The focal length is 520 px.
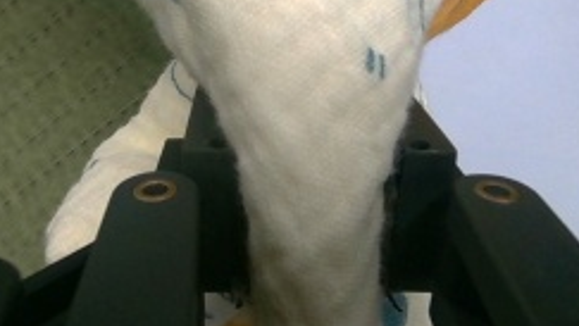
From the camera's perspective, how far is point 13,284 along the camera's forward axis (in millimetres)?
61

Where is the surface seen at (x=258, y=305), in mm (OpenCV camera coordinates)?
(-6, 26, 96)

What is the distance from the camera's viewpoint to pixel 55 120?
32.7cm

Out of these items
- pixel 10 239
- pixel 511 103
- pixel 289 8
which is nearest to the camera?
pixel 289 8

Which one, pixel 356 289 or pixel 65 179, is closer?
pixel 356 289

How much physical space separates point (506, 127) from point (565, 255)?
32.8 centimetres

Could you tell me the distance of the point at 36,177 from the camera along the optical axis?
324 millimetres

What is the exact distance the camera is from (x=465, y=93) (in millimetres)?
369

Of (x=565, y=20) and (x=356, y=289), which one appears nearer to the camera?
(x=356, y=289)

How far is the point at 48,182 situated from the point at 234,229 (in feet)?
0.911

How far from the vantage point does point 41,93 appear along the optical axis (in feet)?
1.069

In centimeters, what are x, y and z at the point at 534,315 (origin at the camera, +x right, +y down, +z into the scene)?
(2.6, 1.6, 5.8)

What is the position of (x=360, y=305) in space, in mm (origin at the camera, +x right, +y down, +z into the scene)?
(12, 24, 91)

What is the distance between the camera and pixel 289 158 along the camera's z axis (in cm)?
8.0

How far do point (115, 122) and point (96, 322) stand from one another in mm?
296

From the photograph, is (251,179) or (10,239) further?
(10,239)

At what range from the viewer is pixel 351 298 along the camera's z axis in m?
0.090

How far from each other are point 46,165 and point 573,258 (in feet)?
1.055

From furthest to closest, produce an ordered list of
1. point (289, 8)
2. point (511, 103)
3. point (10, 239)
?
point (511, 103)
point (10, 239)
point (289, 8)

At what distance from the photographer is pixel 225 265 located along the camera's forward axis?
91mm

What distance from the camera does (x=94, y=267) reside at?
0.062 meters

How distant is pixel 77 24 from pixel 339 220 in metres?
0.305
